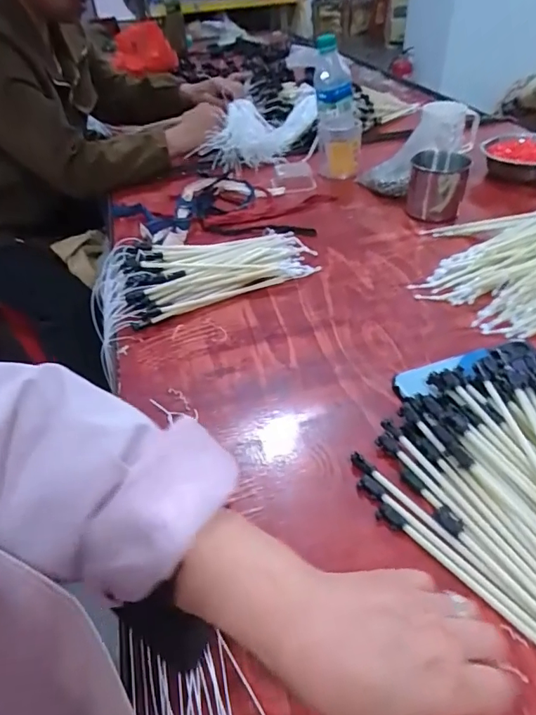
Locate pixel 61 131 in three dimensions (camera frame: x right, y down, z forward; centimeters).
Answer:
(-38.5, -42.0, 89.0)

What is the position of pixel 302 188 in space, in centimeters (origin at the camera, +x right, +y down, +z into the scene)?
(6.5, -31.8, 90.1)

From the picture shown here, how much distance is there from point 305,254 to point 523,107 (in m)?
1.40

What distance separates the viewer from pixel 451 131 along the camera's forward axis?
884mm

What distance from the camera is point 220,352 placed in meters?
0.56

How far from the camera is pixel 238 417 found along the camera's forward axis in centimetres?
47.8

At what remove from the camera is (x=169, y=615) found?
0.29m

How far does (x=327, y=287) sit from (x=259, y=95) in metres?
0.70

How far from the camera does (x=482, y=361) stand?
460 mm

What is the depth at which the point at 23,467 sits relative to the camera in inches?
9.30

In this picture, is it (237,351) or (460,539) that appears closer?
(460,539)

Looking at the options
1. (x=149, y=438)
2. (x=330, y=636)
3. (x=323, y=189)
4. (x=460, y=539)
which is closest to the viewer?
(x=330, y=636)

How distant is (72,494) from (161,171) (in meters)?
0.87

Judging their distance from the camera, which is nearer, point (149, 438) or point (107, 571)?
point (107, 571)

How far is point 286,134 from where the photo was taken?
107.8 centimetres

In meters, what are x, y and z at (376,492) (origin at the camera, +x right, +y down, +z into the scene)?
(0.090, 0.112, 0.397)

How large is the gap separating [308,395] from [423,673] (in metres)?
0.29

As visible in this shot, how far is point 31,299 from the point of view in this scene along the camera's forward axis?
1.06 meters

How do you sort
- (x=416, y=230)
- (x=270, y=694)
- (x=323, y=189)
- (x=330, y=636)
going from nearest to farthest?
(x=330, y=636)
(x=270, y=694)
(x=416, y=230)
(x=323, y=189)

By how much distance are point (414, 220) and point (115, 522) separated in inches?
27.59

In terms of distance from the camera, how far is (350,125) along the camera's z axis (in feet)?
3.02

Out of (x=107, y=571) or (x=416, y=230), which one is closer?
(x=107, y=571)

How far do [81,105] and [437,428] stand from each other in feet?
3.29
